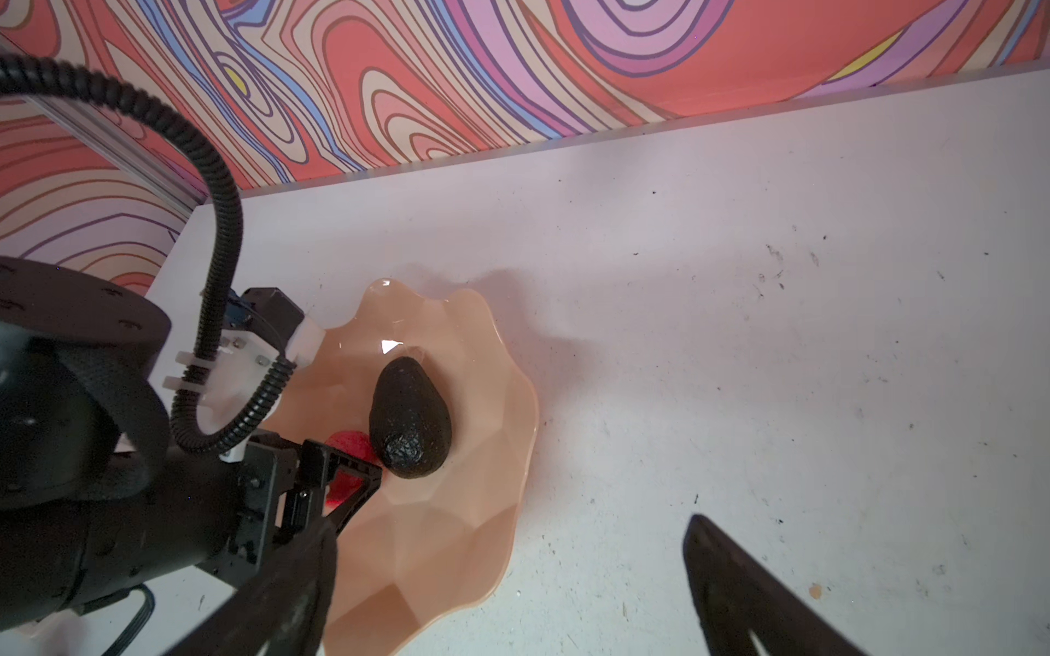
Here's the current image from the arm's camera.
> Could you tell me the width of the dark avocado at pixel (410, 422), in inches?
Best guess: 2.4 inches.
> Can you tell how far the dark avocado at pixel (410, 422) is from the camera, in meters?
Roughly 0.275 meters.
